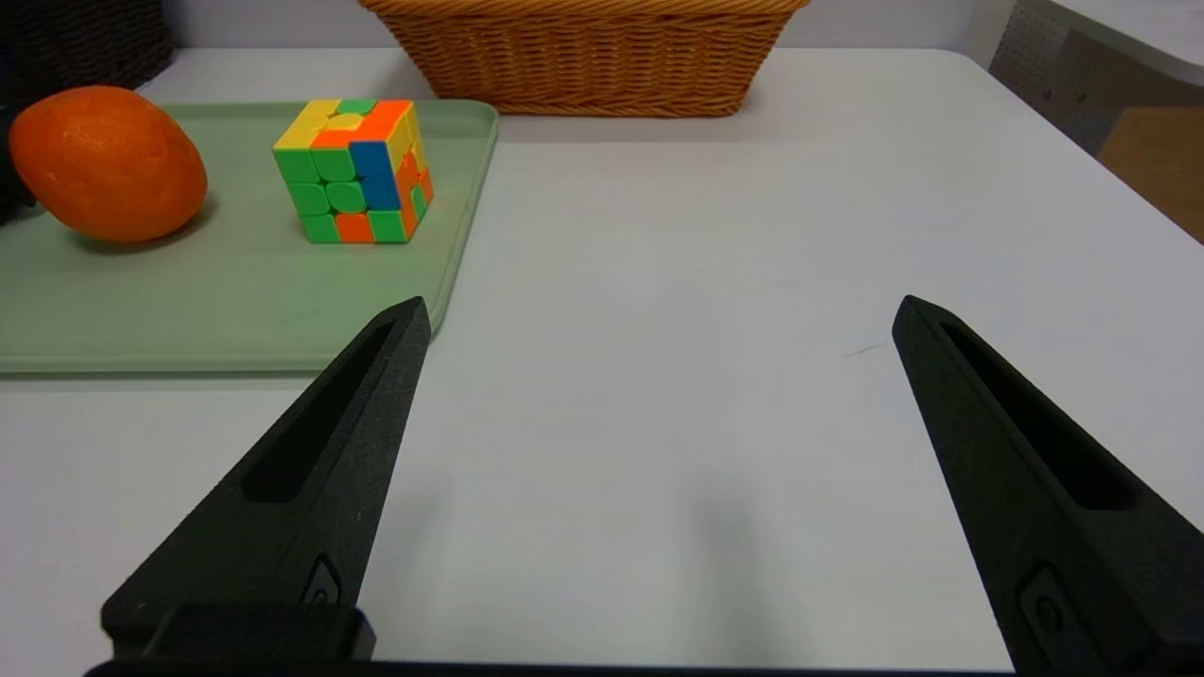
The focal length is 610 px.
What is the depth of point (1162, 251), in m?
0.325
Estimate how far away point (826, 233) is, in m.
0.337
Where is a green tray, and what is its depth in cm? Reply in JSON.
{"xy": [231, 297], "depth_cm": 29.4}
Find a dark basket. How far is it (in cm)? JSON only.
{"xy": [77, 43], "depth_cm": 43.4}
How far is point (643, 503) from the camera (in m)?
0.213
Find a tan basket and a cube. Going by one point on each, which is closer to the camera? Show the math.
Tan basket: pixel (549, 57), depth ≈ 41.0 cm
Cube: pixel (349, 153), depth ≈ 28.9 cm
Comparison: 28.9 < 41.0
Closer: cube
